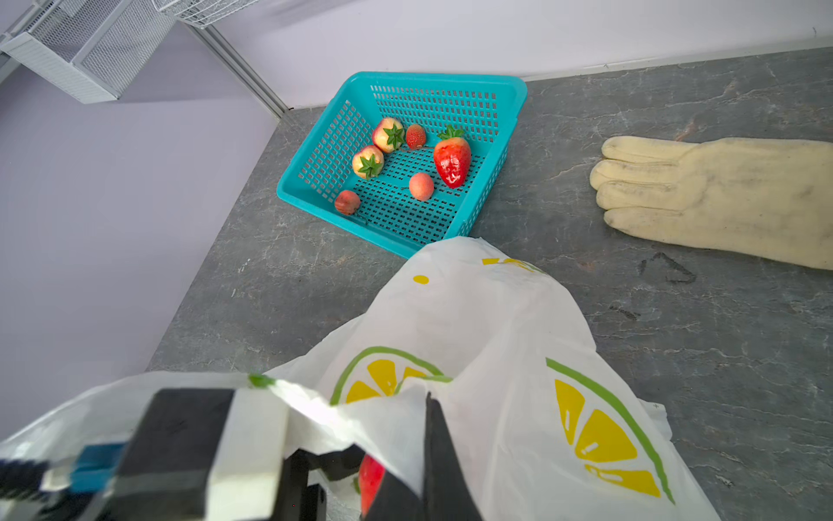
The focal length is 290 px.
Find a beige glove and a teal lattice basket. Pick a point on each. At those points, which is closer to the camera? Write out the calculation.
Beige glove: pixel (721, 199), depth ≈ 31.9 cm
Teal lattice basket: pixel (513, 86), depth ≈ 37.3 cm
Depths: 31.9 < 37.3
Closer: beige glove
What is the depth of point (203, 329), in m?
0.599
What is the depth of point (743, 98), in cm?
35.8
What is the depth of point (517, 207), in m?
0.423
